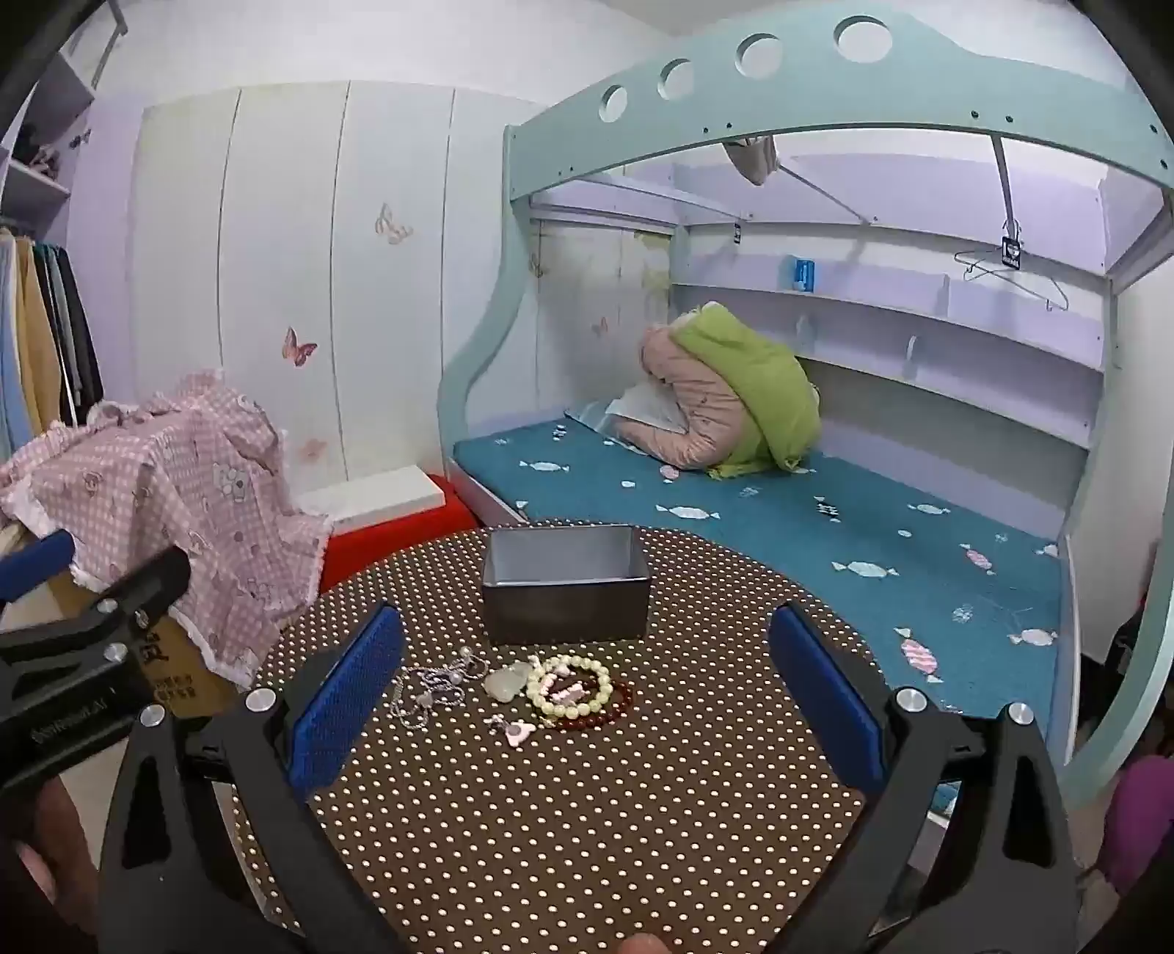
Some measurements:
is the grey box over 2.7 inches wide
yes
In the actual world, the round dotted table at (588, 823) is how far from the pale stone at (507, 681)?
approx. 5.4 inches
